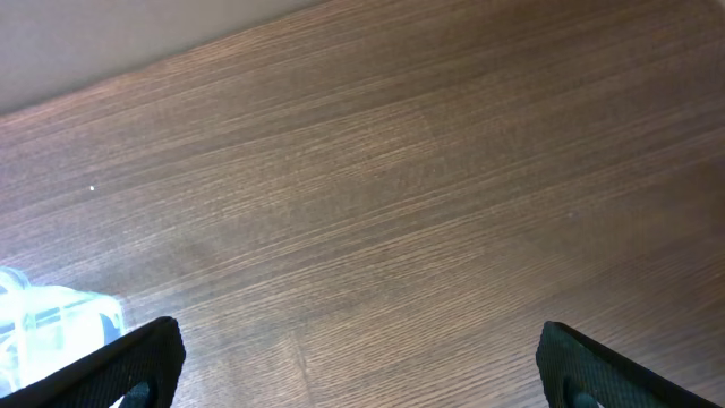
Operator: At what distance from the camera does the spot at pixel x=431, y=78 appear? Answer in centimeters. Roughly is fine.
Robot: 35 cm.
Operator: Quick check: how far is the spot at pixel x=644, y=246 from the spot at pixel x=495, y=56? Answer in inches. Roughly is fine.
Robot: 8 in.
